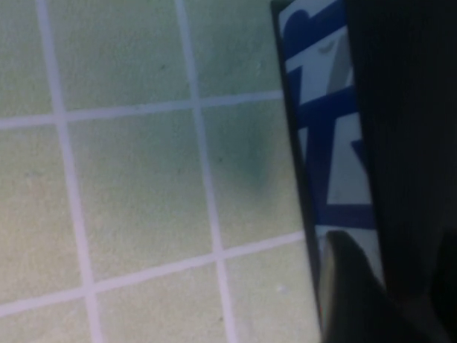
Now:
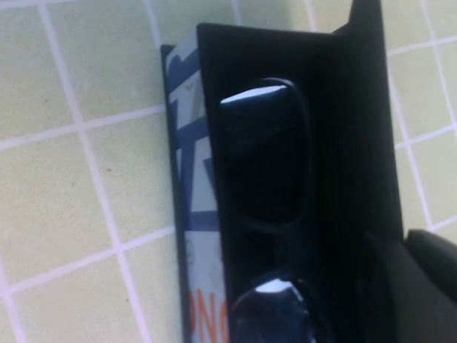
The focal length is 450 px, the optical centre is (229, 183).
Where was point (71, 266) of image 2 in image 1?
[165, 269]
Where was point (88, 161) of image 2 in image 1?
[200, 146]
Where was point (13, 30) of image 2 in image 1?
out of view
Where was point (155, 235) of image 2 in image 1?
[260, 244]
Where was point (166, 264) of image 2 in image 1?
[269, 281]
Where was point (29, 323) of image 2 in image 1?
[110, 332]
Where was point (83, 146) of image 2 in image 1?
[196, 127]
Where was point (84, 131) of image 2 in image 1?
[199, 110]
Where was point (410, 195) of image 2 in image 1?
out of view
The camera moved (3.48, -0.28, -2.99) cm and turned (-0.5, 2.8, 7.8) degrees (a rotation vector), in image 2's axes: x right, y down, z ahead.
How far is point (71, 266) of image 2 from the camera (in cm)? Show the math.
Match in image 1: (165, 269)
Lens distortion: small
With the camera's turn undone = (165, 269) rotated by (0.5, -2.8, -7.8) degrees = (155, 275)
Shift in x = 155 - 71 = 84 px
Pixels from centre = 155 - 229 = -74 px
Depth = (focal length · move right - pixels from centre · move ahead) / shift = (450 · 3.48 - (-74) · (-2.99)) / 84 = (1566 - 221.26) / 84 = 1344.74 / 84 = 16.0 cm
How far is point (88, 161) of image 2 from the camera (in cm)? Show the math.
Match in image 1: (200, 146)
Lens distortion: small
With the camera's turn undone = (200, 146) rotated by (0.5, -2.8, -7.8) degrees = (173, 148)
Shift in x = 173 - 88 = 85 px
Pixels from centre = 173 - 229 = -56 px
Depth = (focal length · move right - pixels from centre · move ahead) / shift = (450 · 3.48 - (-56) · (-2.99)) / 85 = (1566 - 167.44) / 85 = 1398.56 / 85 = 16.5 cm
